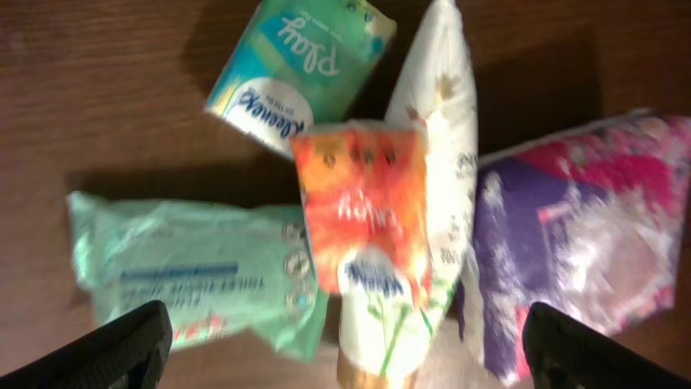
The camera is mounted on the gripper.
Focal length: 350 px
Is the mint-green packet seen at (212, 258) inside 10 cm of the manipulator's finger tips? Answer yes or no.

Yes.

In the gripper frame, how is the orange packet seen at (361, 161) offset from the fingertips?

0.7 cm right; 2.7 cm up; 5.4 cm forward.

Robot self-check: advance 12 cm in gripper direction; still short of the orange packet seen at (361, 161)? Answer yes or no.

No.

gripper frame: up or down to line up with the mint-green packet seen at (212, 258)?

Down.

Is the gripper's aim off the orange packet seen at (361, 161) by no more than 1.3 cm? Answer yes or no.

No.

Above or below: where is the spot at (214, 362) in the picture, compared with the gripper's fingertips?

Below.

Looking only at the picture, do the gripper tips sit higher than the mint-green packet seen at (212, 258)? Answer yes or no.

No.

